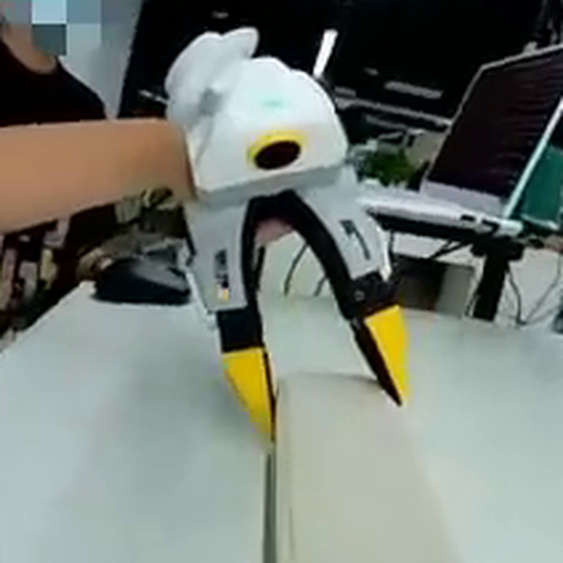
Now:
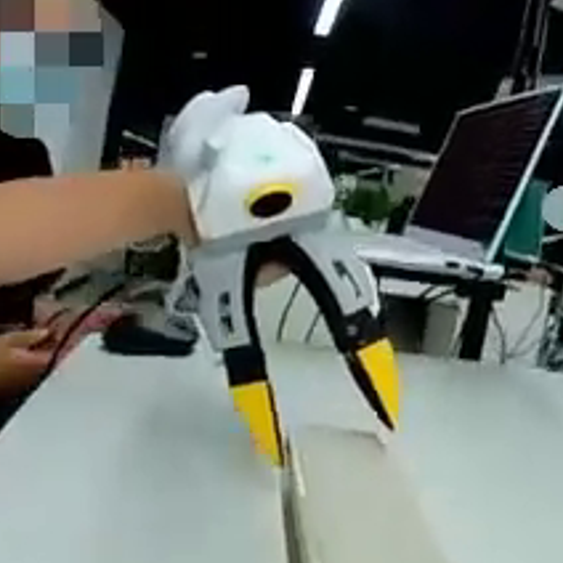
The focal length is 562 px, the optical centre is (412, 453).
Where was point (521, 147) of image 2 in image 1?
[545, 100]
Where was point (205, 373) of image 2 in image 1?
[198, 330]
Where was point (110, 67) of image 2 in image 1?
[130, 23]
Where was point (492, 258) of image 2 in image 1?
[510, 215]
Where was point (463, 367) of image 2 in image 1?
[476, 327]
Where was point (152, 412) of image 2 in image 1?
[139, 365]
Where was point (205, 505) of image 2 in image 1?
[183, 464]
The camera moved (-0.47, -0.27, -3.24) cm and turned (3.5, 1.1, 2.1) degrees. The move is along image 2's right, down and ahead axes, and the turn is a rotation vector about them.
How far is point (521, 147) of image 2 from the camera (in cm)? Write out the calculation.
In image 1: (545, 100)
Lens distortion: too large to triangulate
Estimated depth ≈ 59.1 cm
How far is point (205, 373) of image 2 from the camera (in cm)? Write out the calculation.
In image 1: (198, 330)
Lens distortion: too large to triangulate
Estimated depth ≈ 48.0 cm
